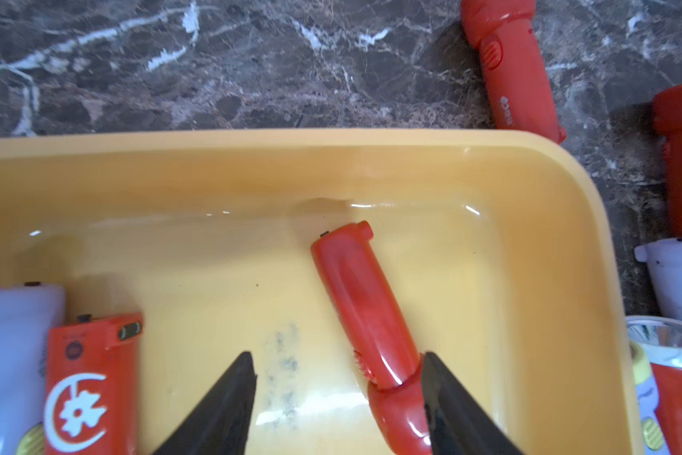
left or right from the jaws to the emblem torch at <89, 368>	Left
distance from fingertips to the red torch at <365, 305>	6.0 cm
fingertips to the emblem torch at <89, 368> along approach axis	2.6 cm
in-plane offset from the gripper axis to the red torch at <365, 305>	Right: 1.5 cm; down: 2.5 cm
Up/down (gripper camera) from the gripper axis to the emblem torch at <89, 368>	Down
